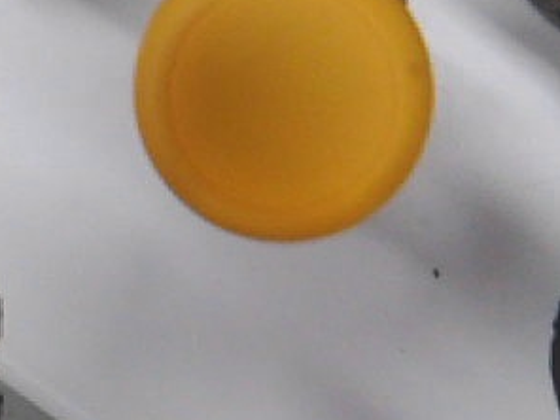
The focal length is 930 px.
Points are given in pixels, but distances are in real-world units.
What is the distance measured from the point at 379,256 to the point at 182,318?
44mm

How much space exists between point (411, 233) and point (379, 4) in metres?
0.091

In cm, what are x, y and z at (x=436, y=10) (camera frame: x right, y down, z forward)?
(3.2, -4.1, 18.8)

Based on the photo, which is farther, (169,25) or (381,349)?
(381,349)

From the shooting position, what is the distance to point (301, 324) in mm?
203

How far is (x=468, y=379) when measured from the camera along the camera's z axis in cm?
20.5

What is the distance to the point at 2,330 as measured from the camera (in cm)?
20.4

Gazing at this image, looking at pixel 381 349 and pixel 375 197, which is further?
pixel 381 349

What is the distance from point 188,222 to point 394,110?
92 mm

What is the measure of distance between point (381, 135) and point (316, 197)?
0.011 m

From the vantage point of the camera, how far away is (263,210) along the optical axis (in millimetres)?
118

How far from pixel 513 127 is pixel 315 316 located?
5.8 centimetres

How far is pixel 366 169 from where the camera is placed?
0.381 ft

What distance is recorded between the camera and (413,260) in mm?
199

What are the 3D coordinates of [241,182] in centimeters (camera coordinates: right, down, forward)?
(-0.5, -0.3, 11.7)

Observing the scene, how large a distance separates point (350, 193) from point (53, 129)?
0.097 meters

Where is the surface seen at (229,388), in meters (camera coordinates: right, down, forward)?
(-0.011, 0.038, 0.206)

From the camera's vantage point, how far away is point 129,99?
19.3 cm

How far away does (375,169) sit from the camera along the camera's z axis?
0.116 meters

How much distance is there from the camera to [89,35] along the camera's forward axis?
0.190 m

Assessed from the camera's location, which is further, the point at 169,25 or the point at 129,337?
the point at 129,337
